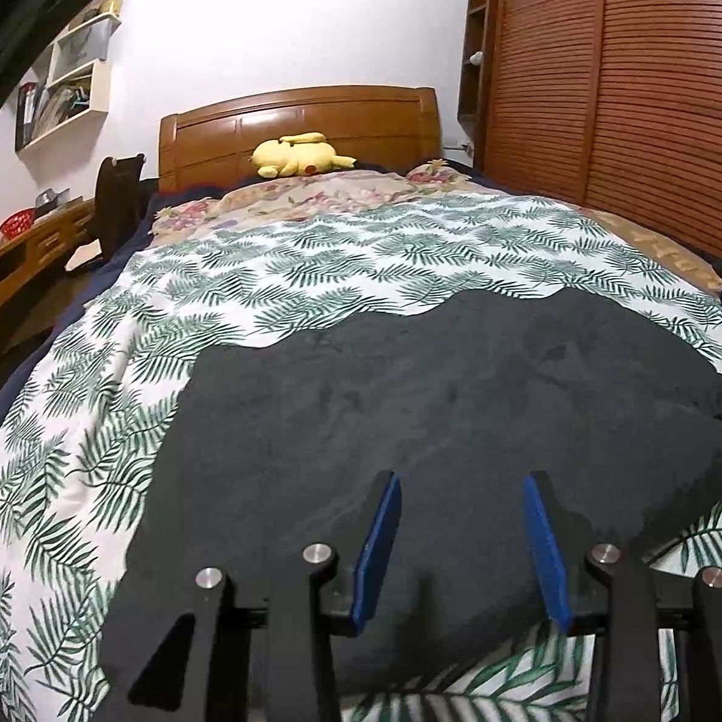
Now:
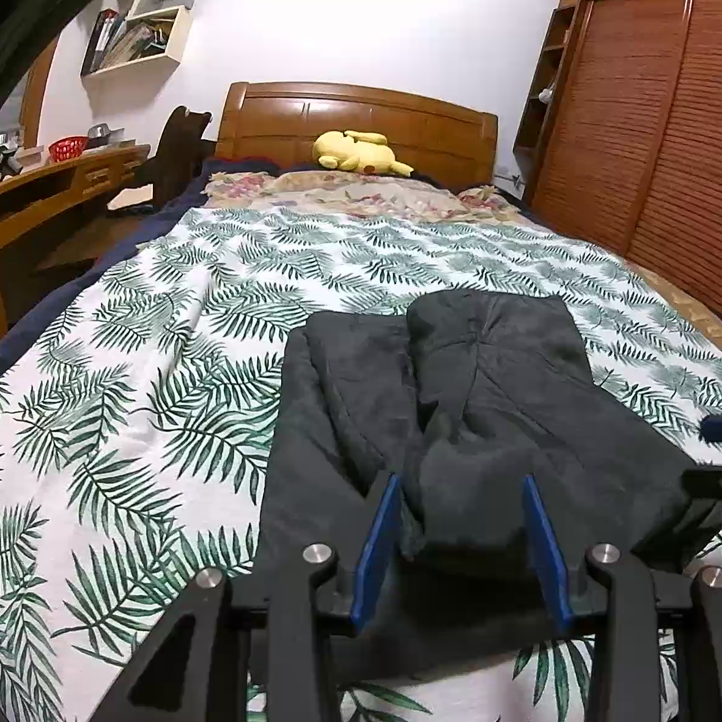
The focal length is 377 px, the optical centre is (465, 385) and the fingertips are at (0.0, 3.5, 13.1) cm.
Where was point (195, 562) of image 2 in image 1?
[102, 607]
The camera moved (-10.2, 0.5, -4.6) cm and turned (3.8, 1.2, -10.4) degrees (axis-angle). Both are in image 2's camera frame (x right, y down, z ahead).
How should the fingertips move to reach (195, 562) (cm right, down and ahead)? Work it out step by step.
Match in image 1: (102, 607)
Lens distortion: too large to triangulate
Depth by eye ≈ 14.9 cm
Right of the camera ≈ -14.8 cm
Down from the camera ≈ 9.7 cm
Offset = (right, down, depth) - fingertips = (-14.8, 9.7, 14.9) - (0.0, 3.5, 13.1) = (-14.8, 6.2, 1.8) cm
Would the fingertips close on that exact spot? no
